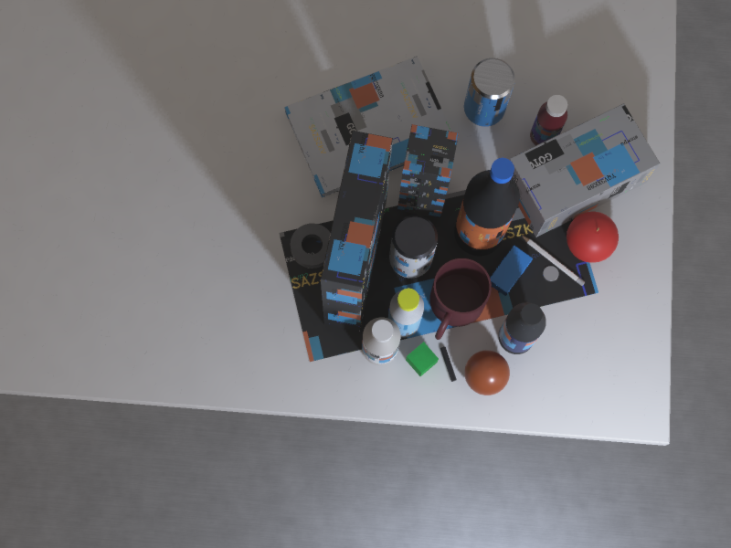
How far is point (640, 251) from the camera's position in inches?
74.66

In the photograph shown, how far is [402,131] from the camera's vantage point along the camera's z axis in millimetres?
1919

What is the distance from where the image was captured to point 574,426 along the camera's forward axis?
6.001 feet

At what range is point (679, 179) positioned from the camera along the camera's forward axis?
8.808 feet

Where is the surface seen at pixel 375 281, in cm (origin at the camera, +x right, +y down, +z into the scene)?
(1.5, 1.2, 187.7)

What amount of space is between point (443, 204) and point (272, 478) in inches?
35.91

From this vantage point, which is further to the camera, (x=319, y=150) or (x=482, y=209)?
(x=319, y=150)

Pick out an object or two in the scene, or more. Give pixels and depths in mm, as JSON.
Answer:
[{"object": "mug", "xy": [459, 293], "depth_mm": 1871}, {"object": "block", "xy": [421, 359], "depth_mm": 1816}]

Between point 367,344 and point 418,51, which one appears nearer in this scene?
point 367,344

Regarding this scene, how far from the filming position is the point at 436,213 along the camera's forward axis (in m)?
1.881

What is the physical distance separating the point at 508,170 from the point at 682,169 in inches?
47.22

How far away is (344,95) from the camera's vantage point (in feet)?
6.338

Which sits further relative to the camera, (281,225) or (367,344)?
(281,225)

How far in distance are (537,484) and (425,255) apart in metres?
0.922

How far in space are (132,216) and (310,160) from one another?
11.35 inches

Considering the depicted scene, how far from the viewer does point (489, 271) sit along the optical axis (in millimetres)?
1884

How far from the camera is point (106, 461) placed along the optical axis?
2.517 m

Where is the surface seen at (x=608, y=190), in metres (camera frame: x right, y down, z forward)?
(0.361, -0.124, 1.829)
